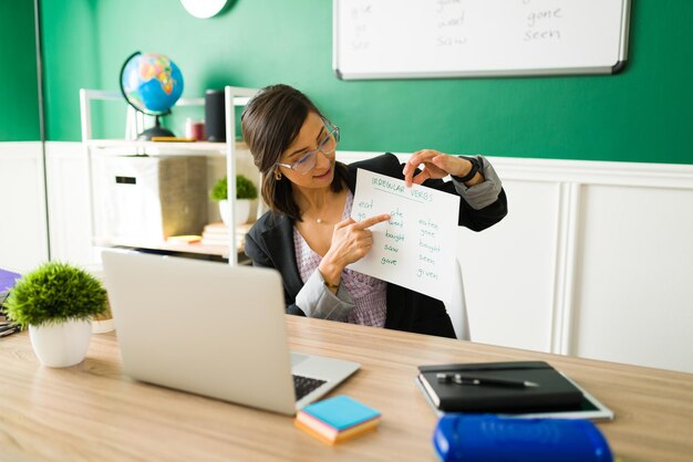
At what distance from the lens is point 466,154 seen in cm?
245

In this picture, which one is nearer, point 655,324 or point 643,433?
point 643,433

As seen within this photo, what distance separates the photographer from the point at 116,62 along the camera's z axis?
3176 mm

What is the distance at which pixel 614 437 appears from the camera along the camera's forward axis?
82 centimetres

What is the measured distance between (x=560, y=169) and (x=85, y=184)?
2.44 metres

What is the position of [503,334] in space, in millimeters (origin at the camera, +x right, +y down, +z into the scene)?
(625, 413, 2496)

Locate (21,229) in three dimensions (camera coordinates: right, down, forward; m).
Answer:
(-1.81, -0.01, 3.48)

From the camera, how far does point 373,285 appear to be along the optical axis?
1587 millimetres

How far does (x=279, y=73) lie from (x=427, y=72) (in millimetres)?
696

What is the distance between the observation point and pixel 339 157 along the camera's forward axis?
269 cm

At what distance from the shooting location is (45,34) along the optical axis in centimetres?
338

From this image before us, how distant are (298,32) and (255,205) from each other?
785 mm

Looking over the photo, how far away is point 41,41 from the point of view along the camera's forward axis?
3.39 metres

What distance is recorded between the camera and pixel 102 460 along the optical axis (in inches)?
30.6

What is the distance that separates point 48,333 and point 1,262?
273cm

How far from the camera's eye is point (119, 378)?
104 centimetres

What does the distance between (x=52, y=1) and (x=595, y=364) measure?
333cm

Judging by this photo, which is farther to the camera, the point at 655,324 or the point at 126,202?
the point at 126,202

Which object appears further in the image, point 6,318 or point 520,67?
point 520,67

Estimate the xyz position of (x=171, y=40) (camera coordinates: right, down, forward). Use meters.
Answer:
(-0.84, -0.92, 3.00)

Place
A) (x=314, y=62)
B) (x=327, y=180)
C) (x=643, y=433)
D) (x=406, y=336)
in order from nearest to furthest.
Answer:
(x=643, y=433), (x=406, y=336), (x=327, y=180), (x=314, y=62)

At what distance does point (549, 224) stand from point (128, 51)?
219cm

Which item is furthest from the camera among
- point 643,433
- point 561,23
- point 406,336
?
point 561,23
